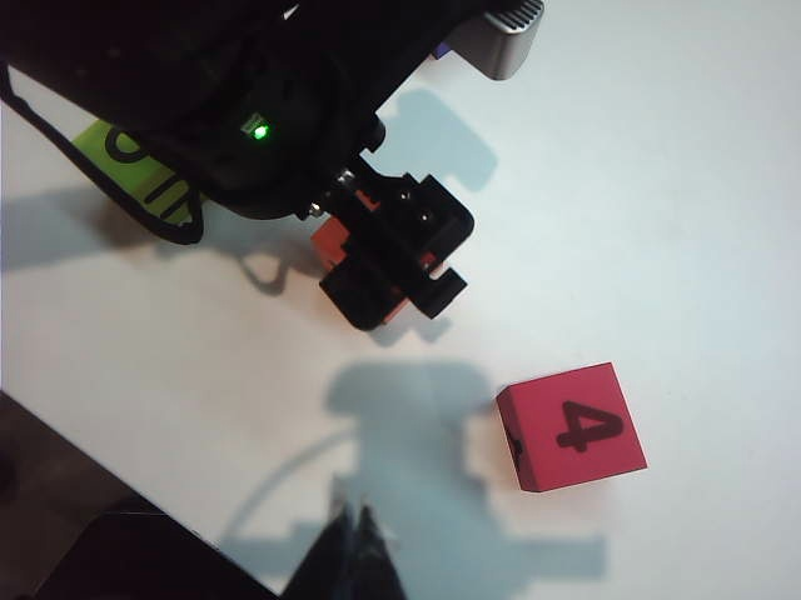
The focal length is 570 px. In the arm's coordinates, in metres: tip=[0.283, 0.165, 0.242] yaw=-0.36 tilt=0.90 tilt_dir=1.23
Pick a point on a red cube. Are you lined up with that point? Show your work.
Red cube: pixel (568, 425)
Where the gripper would land, going straight down: (401, 508)
Offset right in the picture ≈ 0.077 m
Offset up in the picture ≈ 0.039 m
Picture right, in the arm's axes = (cos(yaw), sin(yaw)) = (cos(-0.36), sin(-0.36)) = (0.936, -0.352)
Picture up, in the arm's axes = (-sin(yaw), cos(yaw)) = (0.352, 0.936)
Move = offset right × picture right + offset up × picture up = 0.077 × (0.936, -0.352) + 0.039 × (0.352, 0.936) = (0.086, 0.009) m
Target = tip + move = (0.283, 0.165) + (0.086, 0.009) = (0.369, 0.174) m
Length of the move = √(0.086² + 0.009²) = 0.086 m
Lined up (within 0.02 m)? 0.086 ≥ 0.02, so no
